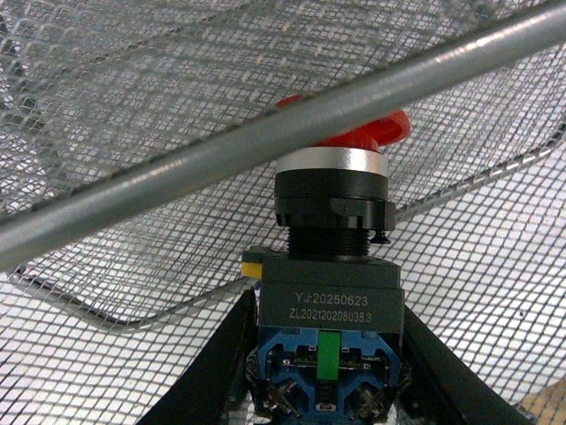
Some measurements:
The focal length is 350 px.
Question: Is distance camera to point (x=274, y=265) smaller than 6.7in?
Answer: Yep

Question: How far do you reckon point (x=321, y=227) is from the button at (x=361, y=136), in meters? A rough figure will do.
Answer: 0.02

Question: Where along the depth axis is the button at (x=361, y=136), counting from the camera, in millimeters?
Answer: 80

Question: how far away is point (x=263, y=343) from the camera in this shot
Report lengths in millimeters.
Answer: 78

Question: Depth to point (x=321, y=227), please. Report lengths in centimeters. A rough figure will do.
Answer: 8

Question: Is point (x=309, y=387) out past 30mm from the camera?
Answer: Yep

